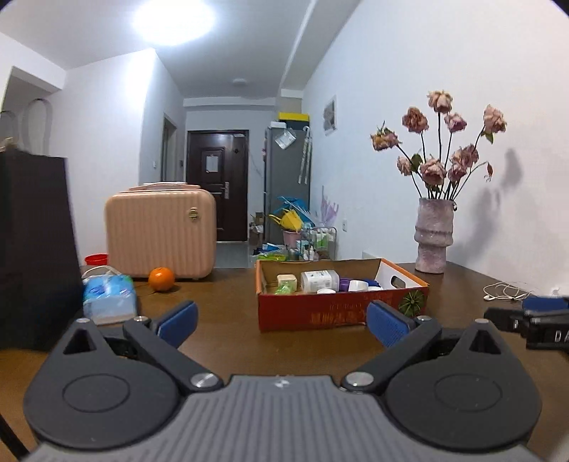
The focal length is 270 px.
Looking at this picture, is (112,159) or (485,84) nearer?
(485,84)

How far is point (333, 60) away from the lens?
221.0 cm

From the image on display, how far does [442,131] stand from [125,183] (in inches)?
112.80

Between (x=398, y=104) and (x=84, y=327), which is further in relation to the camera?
(x=398, y=104)

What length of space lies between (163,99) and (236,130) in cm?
180.1

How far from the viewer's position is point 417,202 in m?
1.172

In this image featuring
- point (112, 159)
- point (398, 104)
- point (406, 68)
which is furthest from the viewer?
point (112, 159)

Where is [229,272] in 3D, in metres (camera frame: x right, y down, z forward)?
(-0.157, 0.104, 0.767)

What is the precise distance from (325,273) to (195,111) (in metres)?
4.862

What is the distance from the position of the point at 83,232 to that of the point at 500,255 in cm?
353.7

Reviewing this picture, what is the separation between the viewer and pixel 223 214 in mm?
4888

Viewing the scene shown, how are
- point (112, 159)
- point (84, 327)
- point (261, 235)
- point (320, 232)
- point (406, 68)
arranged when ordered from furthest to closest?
point (261, 235)
point (112, 159)
point (320, 232)
point (406, 68)
point (84, 327)

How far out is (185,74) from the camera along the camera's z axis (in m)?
3.139

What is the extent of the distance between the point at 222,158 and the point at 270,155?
6.189ft

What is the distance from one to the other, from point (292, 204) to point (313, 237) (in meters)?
0.700

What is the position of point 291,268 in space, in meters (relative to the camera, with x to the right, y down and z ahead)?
(0.019, 0.079, 0.650)

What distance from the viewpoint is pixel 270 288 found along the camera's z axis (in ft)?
2.114

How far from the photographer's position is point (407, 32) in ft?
3.275

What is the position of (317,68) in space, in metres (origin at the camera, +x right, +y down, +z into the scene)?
(0.412, -2.051, 2.752)

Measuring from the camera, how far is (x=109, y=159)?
94.28 inches

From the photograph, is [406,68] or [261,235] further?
[261,235]

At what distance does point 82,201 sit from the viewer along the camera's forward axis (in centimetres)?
240.1

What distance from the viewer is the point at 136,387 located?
1.88 inches
